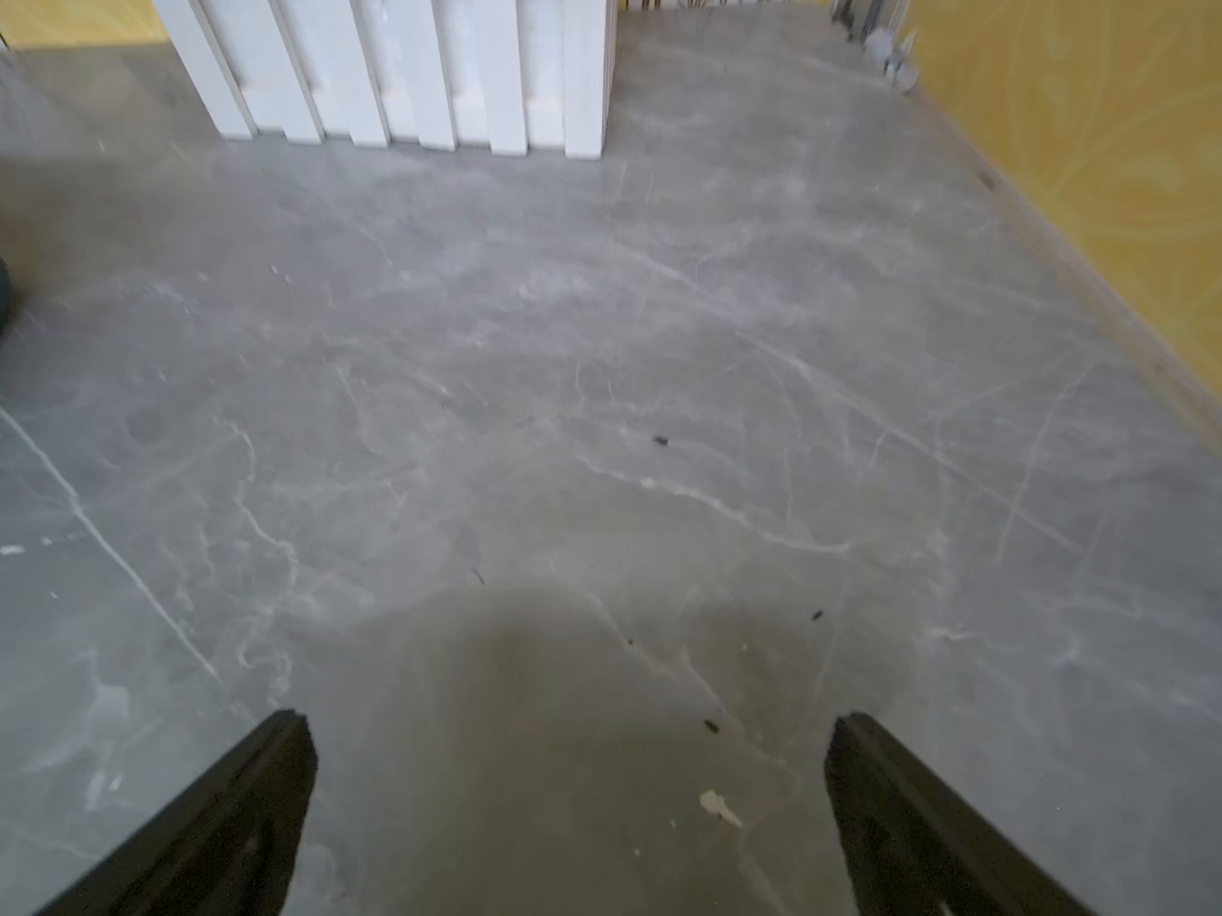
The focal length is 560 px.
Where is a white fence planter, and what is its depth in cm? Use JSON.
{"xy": [436, 37], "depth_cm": 24.7}
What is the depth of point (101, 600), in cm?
15.9
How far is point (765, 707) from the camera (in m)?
0.14
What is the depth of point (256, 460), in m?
0.18
